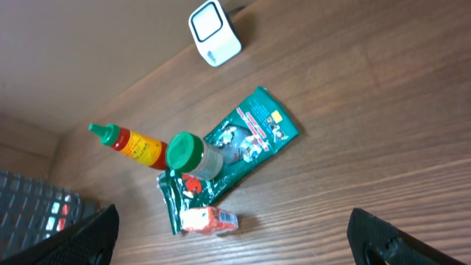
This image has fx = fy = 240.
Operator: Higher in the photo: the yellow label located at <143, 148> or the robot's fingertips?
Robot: The yellow label located at <143, 148>
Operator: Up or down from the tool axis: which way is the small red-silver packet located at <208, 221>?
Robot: down
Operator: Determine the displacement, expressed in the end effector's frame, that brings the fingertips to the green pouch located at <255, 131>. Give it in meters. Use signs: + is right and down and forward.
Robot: (0.037, 0.098, 0.303)
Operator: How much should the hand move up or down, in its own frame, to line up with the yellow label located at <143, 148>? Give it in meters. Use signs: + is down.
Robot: 0.148
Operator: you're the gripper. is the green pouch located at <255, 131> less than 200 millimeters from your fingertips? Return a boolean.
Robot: False
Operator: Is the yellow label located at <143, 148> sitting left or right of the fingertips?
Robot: left
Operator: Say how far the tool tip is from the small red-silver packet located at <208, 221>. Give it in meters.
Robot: 0.253
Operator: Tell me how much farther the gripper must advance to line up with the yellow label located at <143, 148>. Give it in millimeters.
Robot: 332
